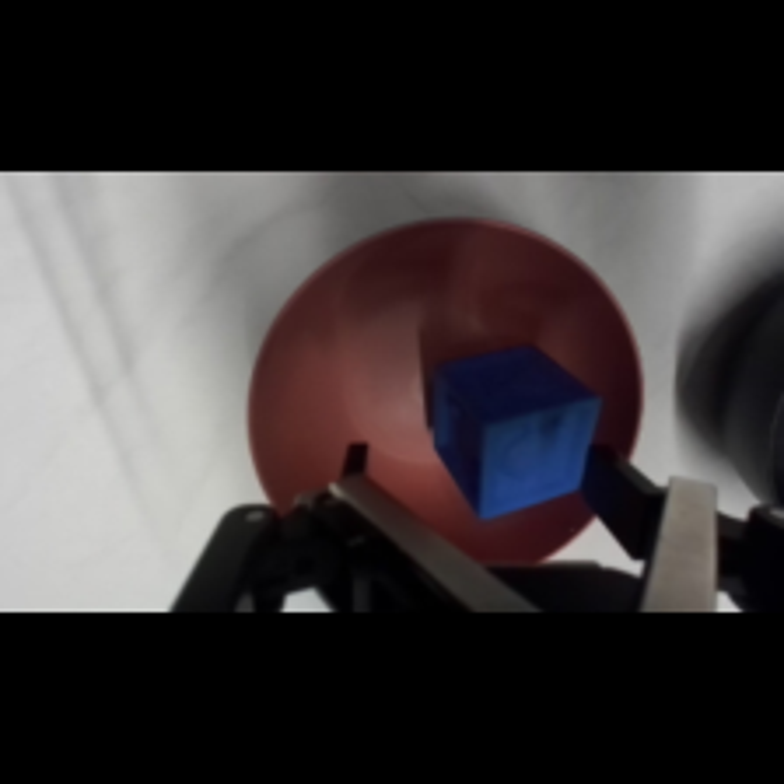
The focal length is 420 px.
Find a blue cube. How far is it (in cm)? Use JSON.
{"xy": [516, 432], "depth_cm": 17.5}
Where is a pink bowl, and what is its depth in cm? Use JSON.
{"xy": [334, 376], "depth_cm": 22.4}
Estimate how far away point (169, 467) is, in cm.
24.5
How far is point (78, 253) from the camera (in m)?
0.209
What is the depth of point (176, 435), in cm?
24.0
